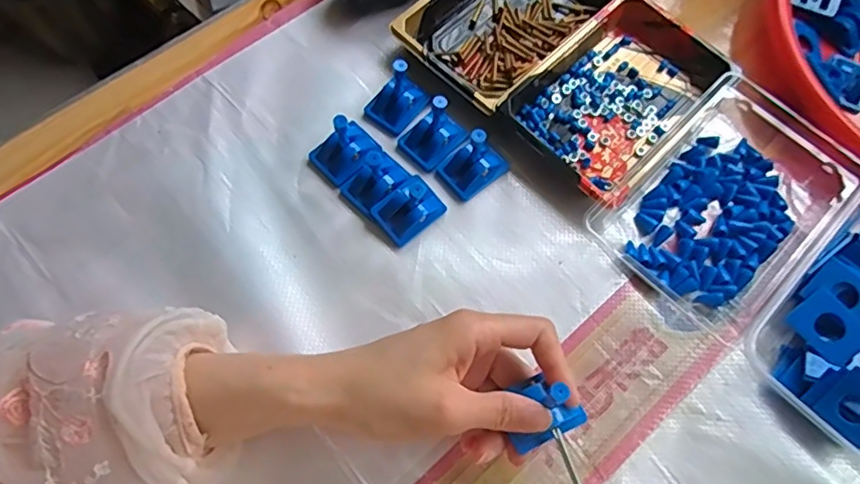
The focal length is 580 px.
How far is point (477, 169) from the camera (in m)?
0.379
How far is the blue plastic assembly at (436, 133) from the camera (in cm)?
40.0
